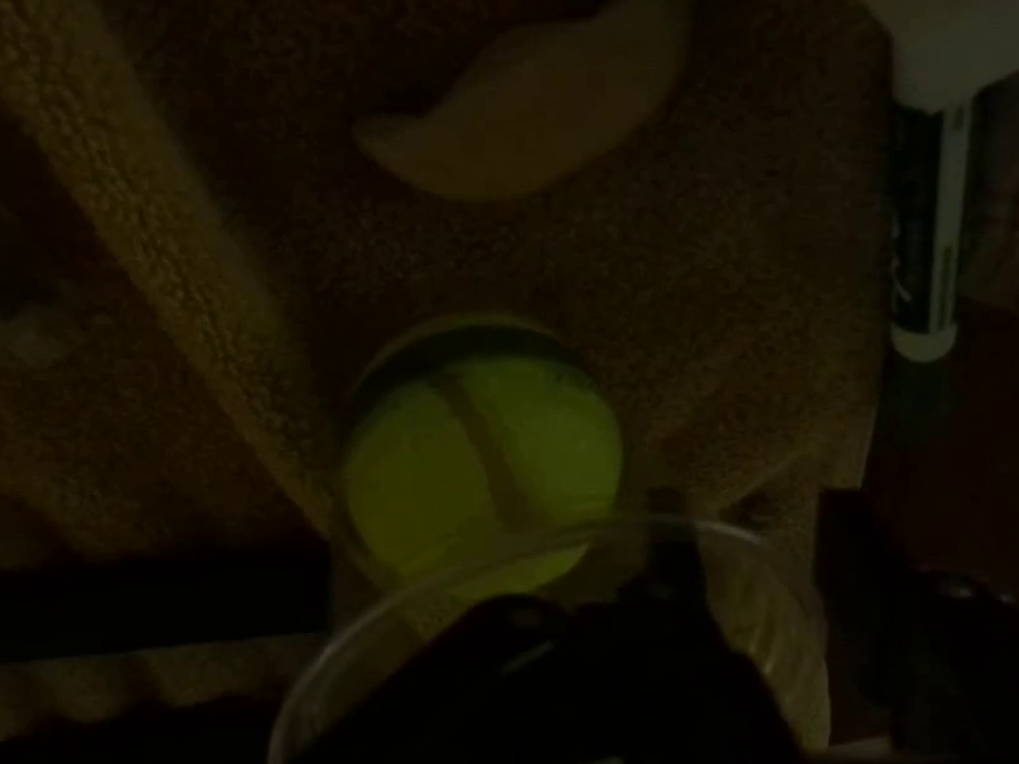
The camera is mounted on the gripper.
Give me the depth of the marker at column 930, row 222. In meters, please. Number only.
0.214

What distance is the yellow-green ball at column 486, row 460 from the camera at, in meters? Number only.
0.192

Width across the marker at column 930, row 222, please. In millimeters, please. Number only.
15

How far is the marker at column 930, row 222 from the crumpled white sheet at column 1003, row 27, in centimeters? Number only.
5.6

